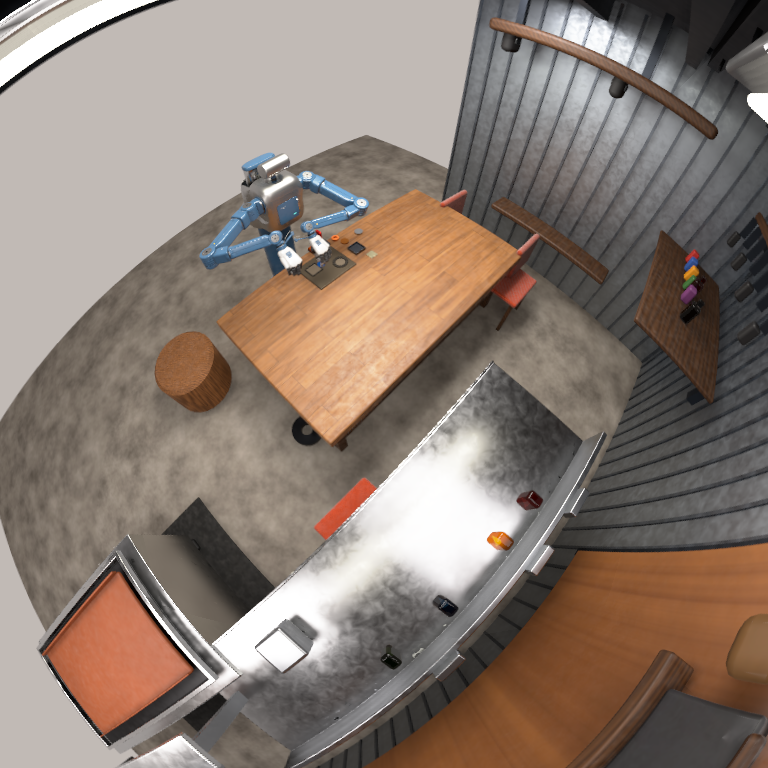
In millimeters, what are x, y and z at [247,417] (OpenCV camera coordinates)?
(-1184, 291, 2668)

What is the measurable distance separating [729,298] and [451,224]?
2.745 m

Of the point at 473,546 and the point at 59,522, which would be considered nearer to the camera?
the point at 473,546

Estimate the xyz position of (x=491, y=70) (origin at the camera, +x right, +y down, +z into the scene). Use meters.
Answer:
(1.018, -2.968, 1.967)

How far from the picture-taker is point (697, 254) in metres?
1.596

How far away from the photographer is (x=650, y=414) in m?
2.235

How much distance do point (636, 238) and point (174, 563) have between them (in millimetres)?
4586

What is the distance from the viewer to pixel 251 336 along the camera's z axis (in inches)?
82.53

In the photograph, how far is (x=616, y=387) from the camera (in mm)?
2942

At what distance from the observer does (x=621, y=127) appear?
1612 millimetres

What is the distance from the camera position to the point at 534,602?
1.836 m

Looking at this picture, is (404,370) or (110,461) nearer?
(404,370)

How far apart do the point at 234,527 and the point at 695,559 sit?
9.729 ft

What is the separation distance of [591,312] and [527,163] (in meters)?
1.853

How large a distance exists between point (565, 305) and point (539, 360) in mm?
935

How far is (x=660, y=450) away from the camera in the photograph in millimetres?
1767

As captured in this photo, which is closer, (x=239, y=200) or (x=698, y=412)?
(x=698, y=412)

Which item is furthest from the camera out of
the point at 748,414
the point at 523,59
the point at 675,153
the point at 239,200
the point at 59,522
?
the point at 239,200

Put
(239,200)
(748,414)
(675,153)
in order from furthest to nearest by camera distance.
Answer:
(239,200) > (675,153) > (748,414)

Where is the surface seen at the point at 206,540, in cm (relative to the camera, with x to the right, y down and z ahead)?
(-144.9, 127.8, 219.5)

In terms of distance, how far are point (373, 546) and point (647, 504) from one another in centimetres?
174.9

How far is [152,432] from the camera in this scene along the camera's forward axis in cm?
254.9

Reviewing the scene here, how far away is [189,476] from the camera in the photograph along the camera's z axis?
2422mm
